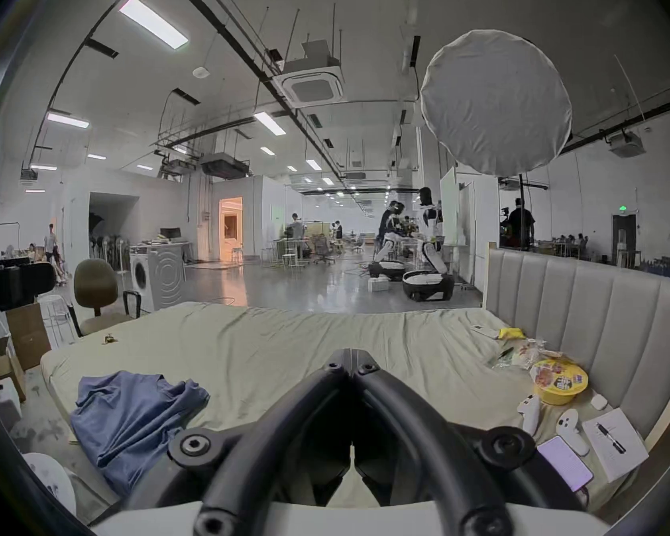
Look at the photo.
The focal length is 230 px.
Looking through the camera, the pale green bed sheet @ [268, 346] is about 841 mm away.
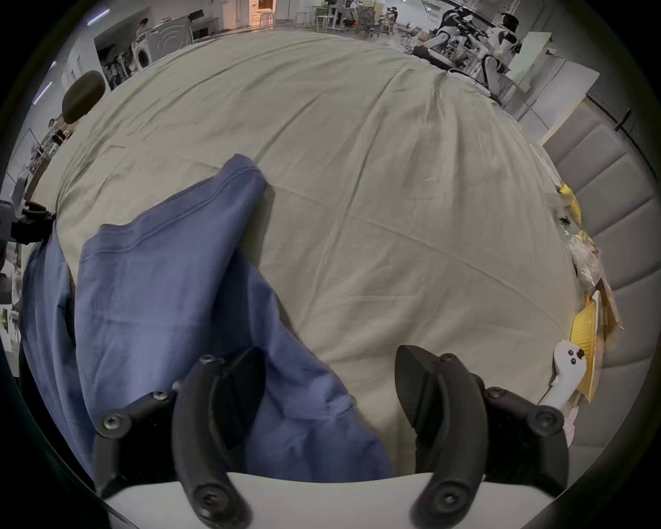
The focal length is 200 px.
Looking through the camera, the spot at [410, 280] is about 110 mm away.
